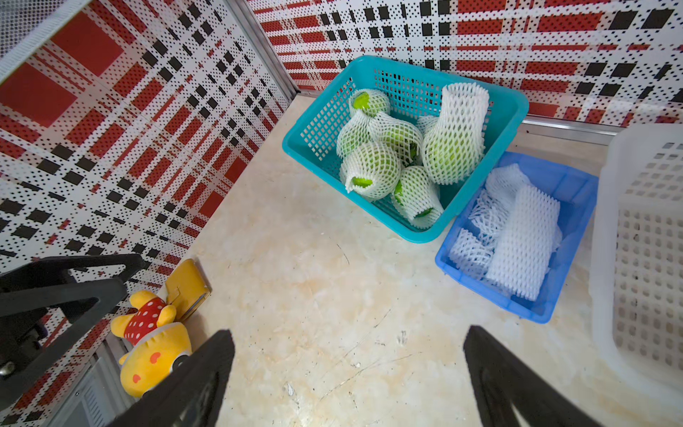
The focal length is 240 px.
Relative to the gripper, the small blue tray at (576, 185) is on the right.
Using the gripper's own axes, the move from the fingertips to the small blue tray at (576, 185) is 30.9 cm right, 2.8 cm down and 24.0 cm forward.
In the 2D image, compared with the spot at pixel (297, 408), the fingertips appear higher.
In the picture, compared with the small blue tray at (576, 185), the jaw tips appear lower.
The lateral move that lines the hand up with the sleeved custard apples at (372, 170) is 3.8 cm right.
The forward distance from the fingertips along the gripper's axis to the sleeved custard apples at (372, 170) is 26.3 cm.
